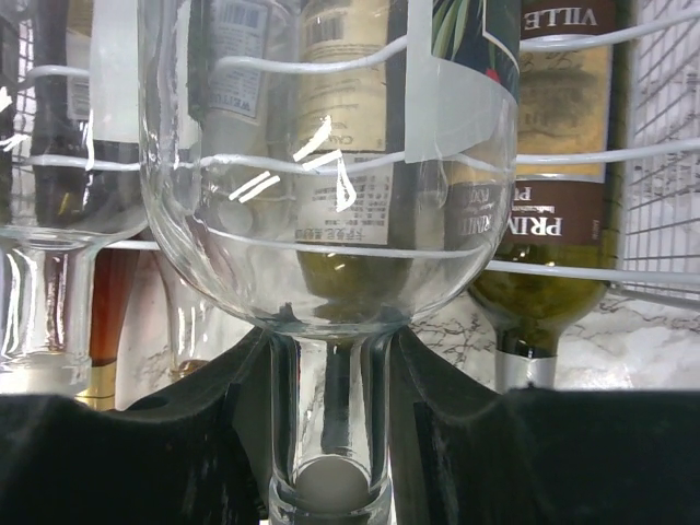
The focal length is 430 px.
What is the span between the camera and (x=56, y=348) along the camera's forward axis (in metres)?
0.153

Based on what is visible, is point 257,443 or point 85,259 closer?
point 257,443

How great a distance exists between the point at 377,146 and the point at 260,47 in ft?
0.103

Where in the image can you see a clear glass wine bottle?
[329, 164]

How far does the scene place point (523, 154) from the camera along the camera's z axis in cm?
18.0

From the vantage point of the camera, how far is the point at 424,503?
68 millimetres

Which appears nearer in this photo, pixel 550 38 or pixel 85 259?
pixel 85 259

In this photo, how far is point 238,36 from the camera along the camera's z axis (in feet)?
0.288

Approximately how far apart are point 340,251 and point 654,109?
0.788 ft

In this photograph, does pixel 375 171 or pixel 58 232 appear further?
pixel 58 232

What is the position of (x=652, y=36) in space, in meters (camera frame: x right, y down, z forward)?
(0.168, -0.129, 0.238)

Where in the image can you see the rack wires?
[569,159]

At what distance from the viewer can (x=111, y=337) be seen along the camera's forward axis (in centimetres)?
28.6

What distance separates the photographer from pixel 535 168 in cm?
17.8

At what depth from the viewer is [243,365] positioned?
96 mm

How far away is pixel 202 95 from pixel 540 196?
141mm

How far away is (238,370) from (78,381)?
10.1 centimetres

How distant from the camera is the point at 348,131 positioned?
8.9 centimetres

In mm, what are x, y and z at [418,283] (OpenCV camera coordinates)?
(15, 4, 101)
